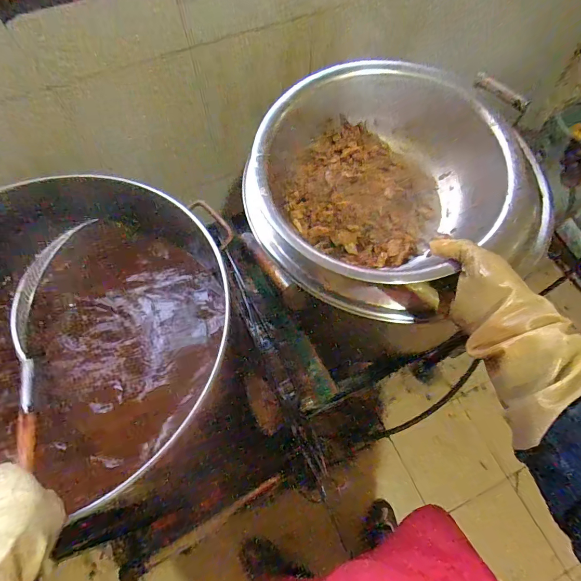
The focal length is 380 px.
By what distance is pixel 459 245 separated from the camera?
16.28 inches

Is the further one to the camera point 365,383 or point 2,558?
point 365,383

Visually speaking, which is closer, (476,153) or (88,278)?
(476,153)

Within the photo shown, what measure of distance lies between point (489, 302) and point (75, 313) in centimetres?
65.0

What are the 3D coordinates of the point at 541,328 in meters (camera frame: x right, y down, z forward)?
(0.231, 0.035, 0.333)

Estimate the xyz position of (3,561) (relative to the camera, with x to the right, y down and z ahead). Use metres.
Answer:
(-0.218, 0.206, 0.288)

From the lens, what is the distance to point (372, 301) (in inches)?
21.73

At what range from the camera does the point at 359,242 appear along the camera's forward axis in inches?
21.43

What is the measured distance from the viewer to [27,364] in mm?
531

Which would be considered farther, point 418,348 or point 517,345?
point 418,348

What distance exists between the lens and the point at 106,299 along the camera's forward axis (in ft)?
2.270

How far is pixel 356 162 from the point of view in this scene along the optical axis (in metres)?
0.565

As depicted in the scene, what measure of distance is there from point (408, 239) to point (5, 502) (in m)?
0.540

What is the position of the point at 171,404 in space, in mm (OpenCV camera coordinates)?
(-193, 185, 613)

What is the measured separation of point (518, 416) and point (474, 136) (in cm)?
38.5

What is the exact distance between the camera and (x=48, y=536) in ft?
1.088

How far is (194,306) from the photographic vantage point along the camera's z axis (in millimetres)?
681

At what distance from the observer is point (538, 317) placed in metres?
0.337

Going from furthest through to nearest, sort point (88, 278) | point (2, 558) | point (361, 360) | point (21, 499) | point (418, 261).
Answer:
1. point (361, 360)
2. point (88, 278)
3. point (418, 261)
4. point (21, 499)
5. point (2, 558)

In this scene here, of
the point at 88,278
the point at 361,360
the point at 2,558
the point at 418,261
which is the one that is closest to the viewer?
the point at 2,558

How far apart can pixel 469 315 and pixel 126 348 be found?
544 millimetres

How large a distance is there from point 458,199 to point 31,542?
0.621 meters

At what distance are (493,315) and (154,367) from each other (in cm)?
52.3
